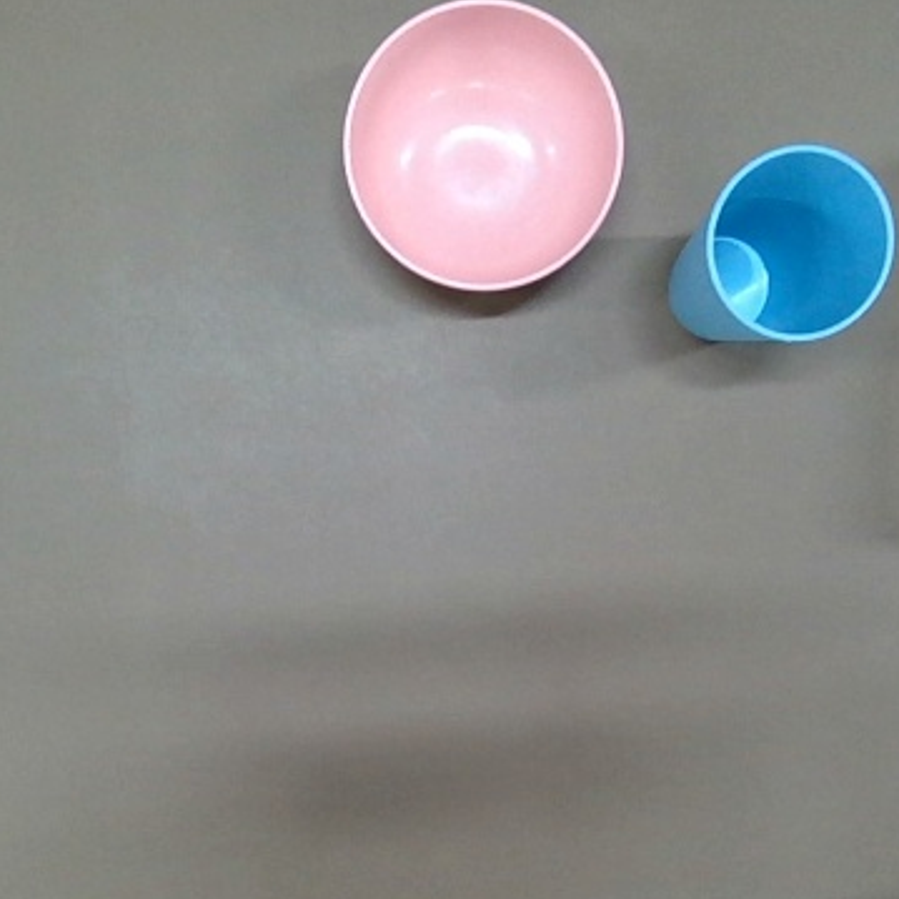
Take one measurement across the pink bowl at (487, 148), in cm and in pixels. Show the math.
Actual size ~ 13.6 cm
Edges: (359, 83), (610, 208)
Size in the image = sqrt((610 - 359)**2 + (208 - 83)**2) = 280 px
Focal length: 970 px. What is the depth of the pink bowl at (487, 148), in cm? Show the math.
Distance = focal length * actual size / size in the image = 970 * 13.6 / 280 = 47.1 cm
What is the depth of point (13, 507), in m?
0.535
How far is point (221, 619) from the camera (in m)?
0.545
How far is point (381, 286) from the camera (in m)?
0.523
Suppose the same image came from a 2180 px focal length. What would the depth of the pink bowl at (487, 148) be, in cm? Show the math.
Distance = focal length * actual size / size in the image = 2180 * 13.6 / 280 = 105.9 cm
